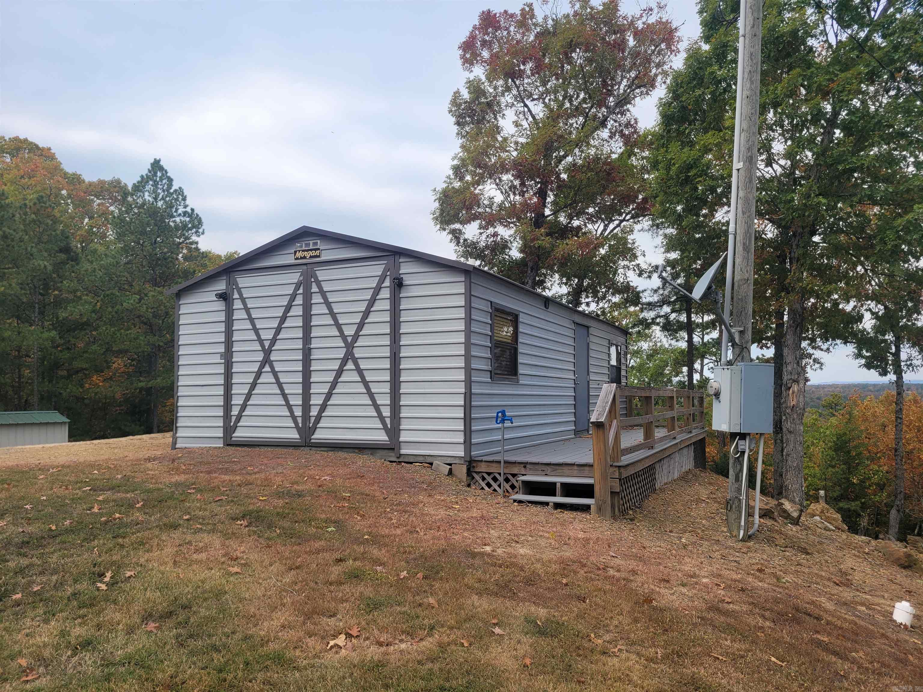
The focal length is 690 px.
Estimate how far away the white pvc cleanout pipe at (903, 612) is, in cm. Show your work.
Endpoints: (906, 601), (899, 623)
Physical span ≈ 15.2 cm
Span in pixels = √((906 - 899)² + (623 - 601)²) = 23 px
Distance = focal length · physical span / span in pixels = 690 · 15.2 / 23 = 456.0 cm
